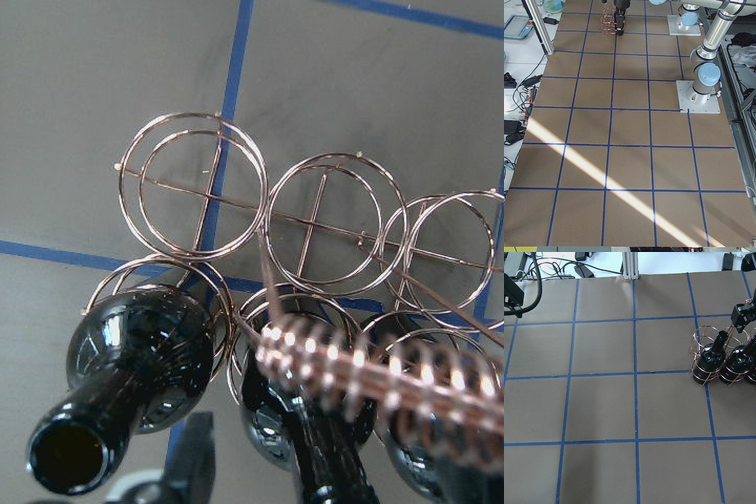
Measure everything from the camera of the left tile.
Prompt: Estimate the distance between the camera and the surface at (430, 186). Use millimeters. No need to be exact.
Response: ~391 millimeters

Prompt: How far away from the viewer does the wine basket near (316, 220) sit, in millimeters? No need to be exact.
Response: ~394 millimeters

Prompt: Depth estimate for the surface at (111, 235), please. Use millimeters. No need to be exact.
Response: ~399 millimeters

Prompt: So how far away from us is the surface at (359, 250) in this picture, in millimeters? No need to be exact.
Response: ~396 millimeters

Prompt: What's the z-distance of the surface at (40, 16) from the camera, in millimeters? No need to be exact.
Response: ~384 millimeters

